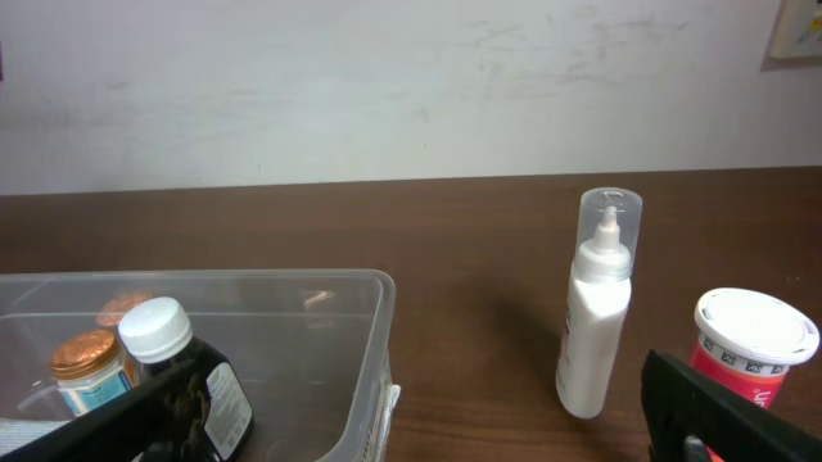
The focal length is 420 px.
the container at (298, 322) L/R of the jaws:
Left
the translucent white bottle at (612, 205) distance from viewpoint:
22 cm
fingertip-to-dark bottle at (172, 345) distance:
18 cm
side shift to align with the translucent white bottle at (612, 205):
Right 11 cm
forward gripper travel left to the container at (298, 322):
18 cm
